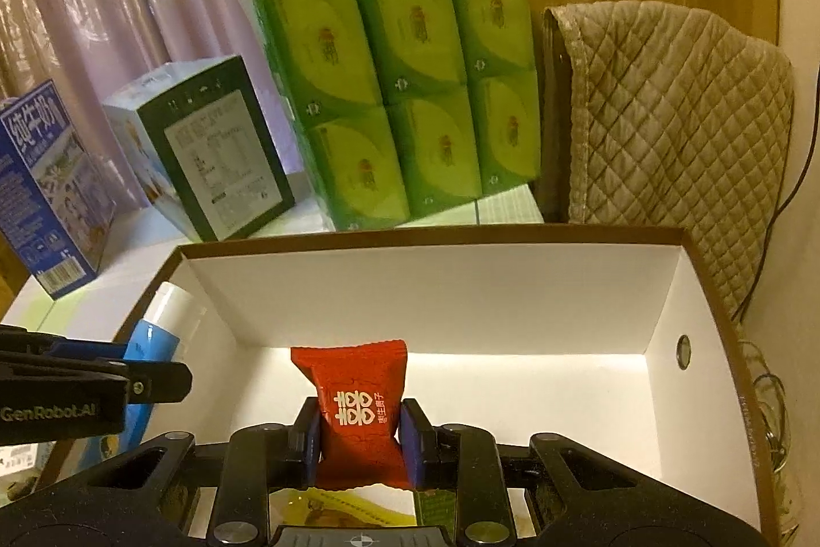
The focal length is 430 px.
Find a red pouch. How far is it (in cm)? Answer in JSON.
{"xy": [360, 381], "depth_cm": 11.5}
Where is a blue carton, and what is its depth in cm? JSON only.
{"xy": [35, 179], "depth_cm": 41.2}
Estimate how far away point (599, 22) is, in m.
0.336
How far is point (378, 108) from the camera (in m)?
0.355
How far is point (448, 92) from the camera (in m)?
0.357
